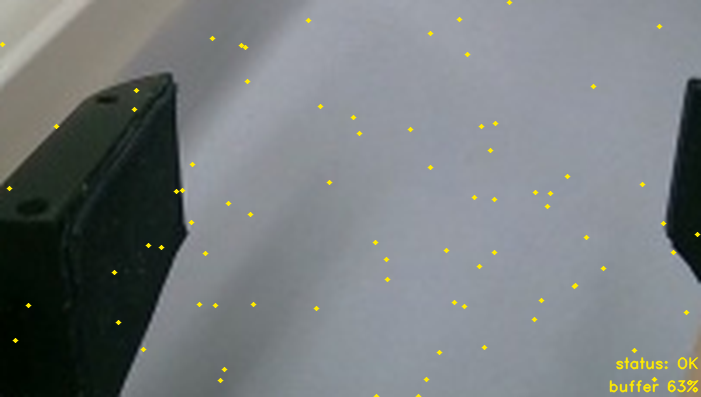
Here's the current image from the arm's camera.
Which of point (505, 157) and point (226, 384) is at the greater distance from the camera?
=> Point (505, 157), it's more distant.
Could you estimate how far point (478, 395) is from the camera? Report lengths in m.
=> Approximately 0.159 m.
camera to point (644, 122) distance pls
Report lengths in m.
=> Point (644, 122) sits about 0.197 m away.
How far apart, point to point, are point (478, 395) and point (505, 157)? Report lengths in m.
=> It's about 0.057 m.
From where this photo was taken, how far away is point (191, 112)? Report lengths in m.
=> 0.168 m or so.
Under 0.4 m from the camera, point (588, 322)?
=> yes
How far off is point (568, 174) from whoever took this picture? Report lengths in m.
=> Roughly 0.186 m from the viewpoint.
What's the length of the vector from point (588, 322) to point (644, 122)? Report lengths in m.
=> About 0.059 m apart.
